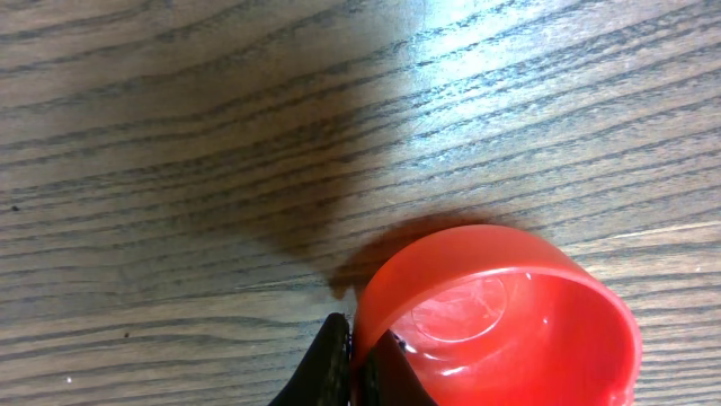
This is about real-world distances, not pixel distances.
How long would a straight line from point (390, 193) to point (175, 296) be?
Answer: Around 6.9 cm
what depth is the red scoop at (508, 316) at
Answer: Around 10.4 cm
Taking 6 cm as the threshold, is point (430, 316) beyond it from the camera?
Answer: Yes
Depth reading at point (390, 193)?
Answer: Around 9.7 cm
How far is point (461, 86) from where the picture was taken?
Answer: Around 8.8 cm
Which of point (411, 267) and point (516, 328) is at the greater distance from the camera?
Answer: Point (516, 328)
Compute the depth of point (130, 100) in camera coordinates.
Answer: Around 8.8 cm
